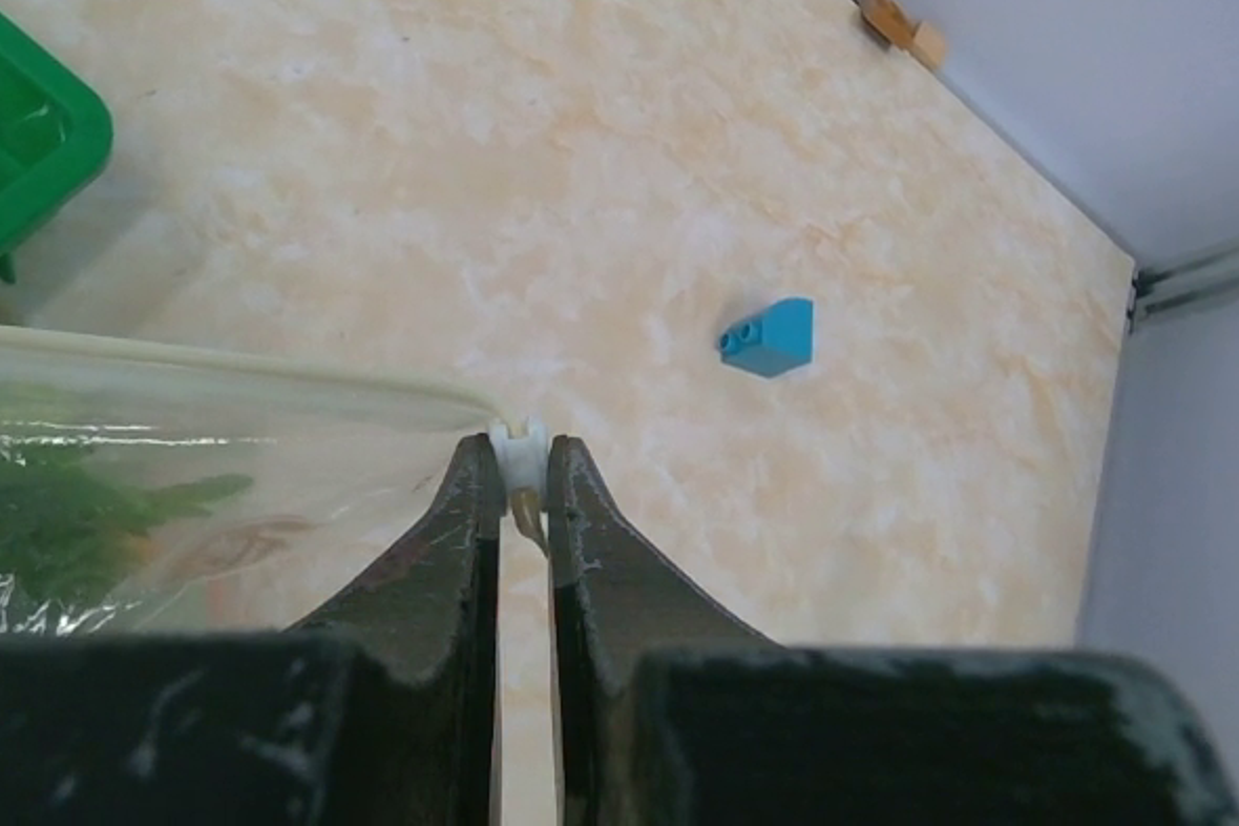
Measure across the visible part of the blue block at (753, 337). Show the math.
True size ≈ 4.1 cm
Edges: (721, 337), (811, 337)
Size in pixels = 811 − 721 = 90 px
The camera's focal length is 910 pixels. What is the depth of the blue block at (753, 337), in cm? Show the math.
Depth = focal length × true size / size in pixels = 910 × 4.1 / 90 = 41.5 cm
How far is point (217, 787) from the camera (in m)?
0.030
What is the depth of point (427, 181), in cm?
39.5
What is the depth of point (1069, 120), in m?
0.608
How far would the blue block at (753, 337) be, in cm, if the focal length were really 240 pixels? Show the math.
Depth = focal length × true size / size in pixels = 240 × 4.1 / 90 = 10.9 cm
